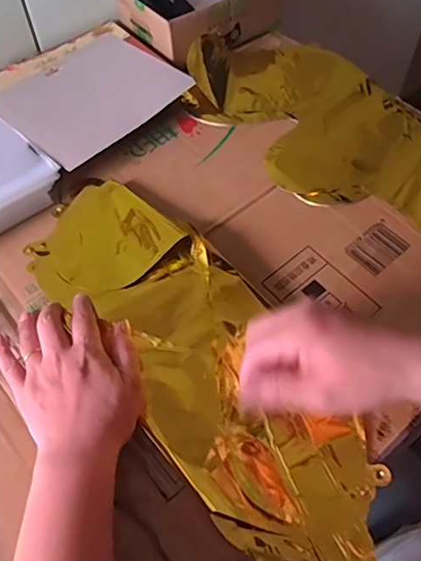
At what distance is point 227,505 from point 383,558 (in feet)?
0.763

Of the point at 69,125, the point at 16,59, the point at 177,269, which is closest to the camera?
the point at 177,269

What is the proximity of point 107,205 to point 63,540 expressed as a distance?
0.309m

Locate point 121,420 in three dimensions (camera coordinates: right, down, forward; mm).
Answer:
(-65, 101, 372)

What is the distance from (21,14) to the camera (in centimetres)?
61.9

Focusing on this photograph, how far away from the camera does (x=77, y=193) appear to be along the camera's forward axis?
52.8cm

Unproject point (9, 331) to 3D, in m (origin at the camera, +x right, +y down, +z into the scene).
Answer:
(-0.180, 0.045, 0.453)

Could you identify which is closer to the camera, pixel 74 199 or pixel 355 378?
pixel 355 378

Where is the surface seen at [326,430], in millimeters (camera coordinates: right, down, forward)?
(90, 116, 399)

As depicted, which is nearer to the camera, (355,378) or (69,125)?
(355,378)

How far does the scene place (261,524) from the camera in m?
0.370

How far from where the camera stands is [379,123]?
1.900 feet

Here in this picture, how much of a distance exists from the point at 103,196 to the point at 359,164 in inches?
10.90

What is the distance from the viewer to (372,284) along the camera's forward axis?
1.566 feet

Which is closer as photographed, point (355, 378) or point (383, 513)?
point (355, 378)

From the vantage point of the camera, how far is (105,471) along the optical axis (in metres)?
0.347

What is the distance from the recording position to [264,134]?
580mm

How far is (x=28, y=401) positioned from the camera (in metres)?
0.385

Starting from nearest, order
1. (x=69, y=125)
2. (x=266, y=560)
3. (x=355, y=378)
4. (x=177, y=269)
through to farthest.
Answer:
1. (x=355, y=378)
2. (x=266, y=560)
3. (x=177, y=269)
4. (x=69, y=125)

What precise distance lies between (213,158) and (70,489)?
36.9 cm

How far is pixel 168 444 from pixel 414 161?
394 millimetres

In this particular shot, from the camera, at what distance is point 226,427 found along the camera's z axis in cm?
40.2

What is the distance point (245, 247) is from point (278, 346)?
167 millimetres
